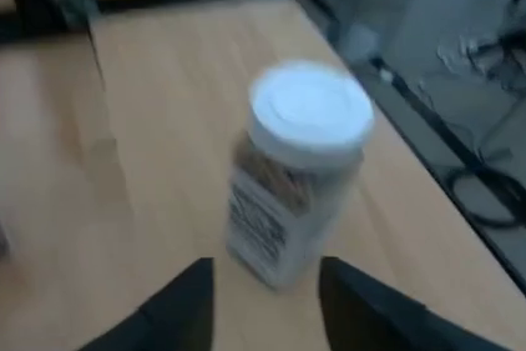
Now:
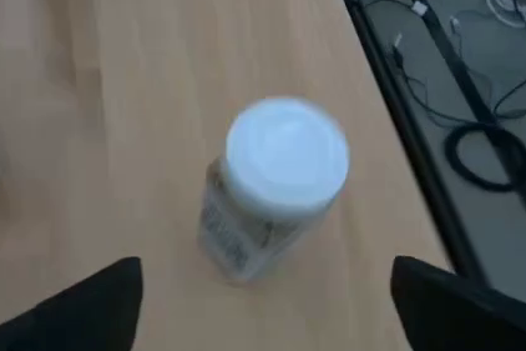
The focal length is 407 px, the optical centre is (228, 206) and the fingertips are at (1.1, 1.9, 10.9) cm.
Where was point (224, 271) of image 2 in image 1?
[259, 276]
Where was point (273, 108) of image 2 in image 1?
[289, 71]
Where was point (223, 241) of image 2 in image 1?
[256, 226]
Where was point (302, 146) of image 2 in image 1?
[322, 97]
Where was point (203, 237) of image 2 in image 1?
[232, 242]
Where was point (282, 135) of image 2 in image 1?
[302, 91]
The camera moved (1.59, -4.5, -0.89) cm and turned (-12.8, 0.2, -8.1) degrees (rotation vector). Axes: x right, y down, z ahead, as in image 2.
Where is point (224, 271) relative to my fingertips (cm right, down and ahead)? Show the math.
Match in image 1: (259, 276)
Lens distortion: small
Without the rotation = (259, 276) rotated by (12.8, -0.2, 8.1) degrees = (253, 188)
Shift in y = 188 − 271 = -83 px
Pixels from centre = 188 − 206 = -18 px
Depth = (focal length × move down − pixels from centre × move ahead) ÷ shift = (407 × (-4.5) − (-18) × (-0.89)) ÷ (-83) = (-1831.5 − 16.02) ÷ (-83) = -1847.52 ÷ (-83) = 22.3 cm
Right of the camera = (x − centre x) × depth ÷ focal length = (224 − 228) × 22.3 ÷ 407 = -0.2 cm
Down from the camera = (y − centre y) × depth ÷ focal length = (271 − 206) × 22.3 ÷ 407 = 3.6 cm
From the fingertips = (right, down, depth) − fingertips = (-0.2, 3.6, 22.3) − (1.1, 1.9, 10.9) = (-1.3, 1.7, 11.4) cm
Between the fingers? no
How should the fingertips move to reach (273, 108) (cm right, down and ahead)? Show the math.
Match in image 1: (289, 71)
Lens distortion: small
Without the rotation = (289, 71) rotated by (12.8, -0.2, 8.1) degrees = (321, -28)
Shift in y = -28 − 108 = -136 px
Pixels from centre = -28 − 206 = -234 px
Depth = (focal length × move down − pixels from centre × move ahead) ÷ shift = (407 × (-4.5) − (-234) × (-0.89)) ÷ (-136) = (-1831.5 − 208.26) ÷ (-136) = -2039.76 ÷ (-136) = 15.0 cm
Right of the camera = (x − centre x) × depth ÷ focal length = (273 − 228) × 15.0 ÷ 407 = 1.7 cm
Down from the camera = (y − centre y) × depth ÷ focal length = (108 − 206) × 15.0 ÷ 407 = -3.6 cm
From the fingertips = (right, down, depth) − fingertips = (1.7, -3.6, 15.0) − (1.1, 1.9, 10.9) = (0.6, -5.5, 4.1) cm
Between the fingers? no
